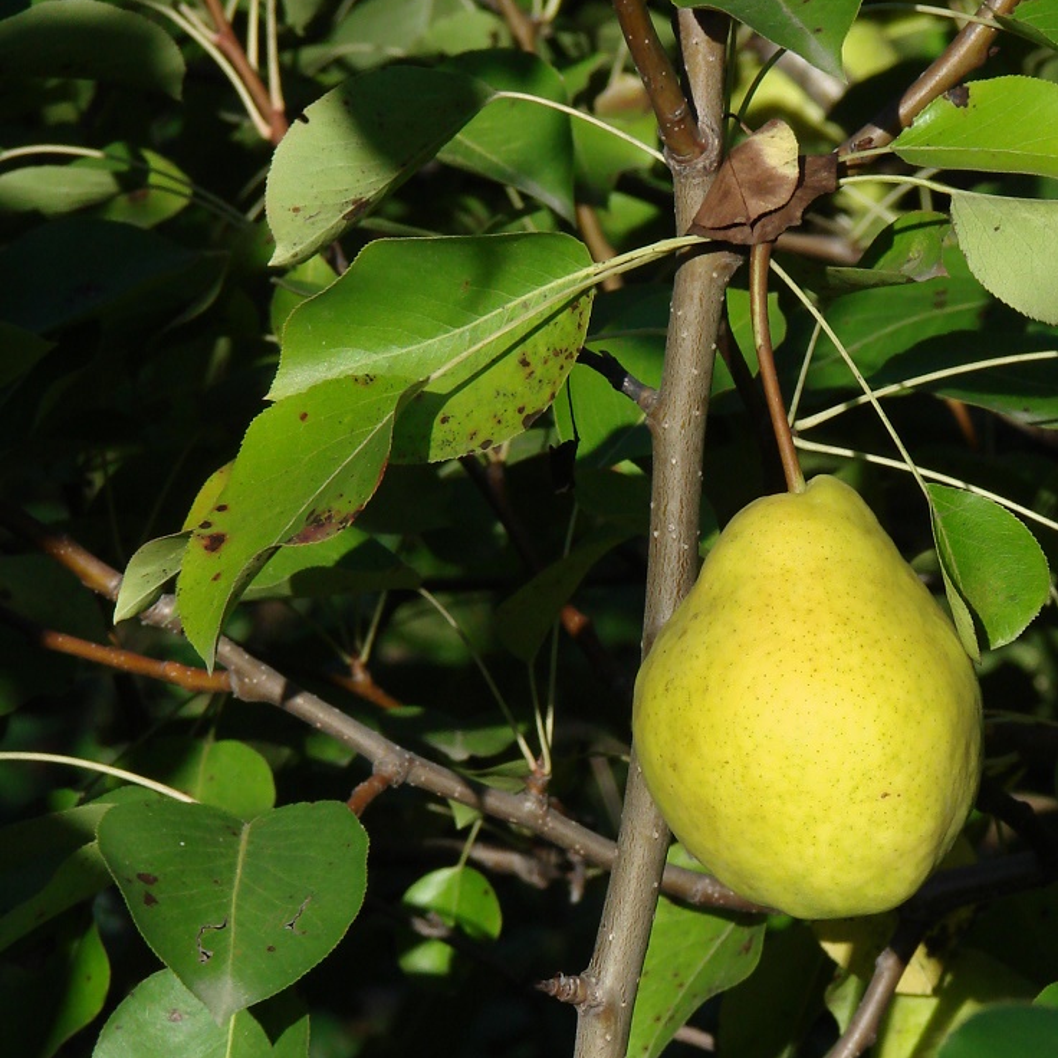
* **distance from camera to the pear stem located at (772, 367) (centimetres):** 51
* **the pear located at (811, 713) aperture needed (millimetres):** 69
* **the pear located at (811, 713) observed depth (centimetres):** 50
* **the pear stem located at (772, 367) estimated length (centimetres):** 5
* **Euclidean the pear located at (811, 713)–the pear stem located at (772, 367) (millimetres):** 71
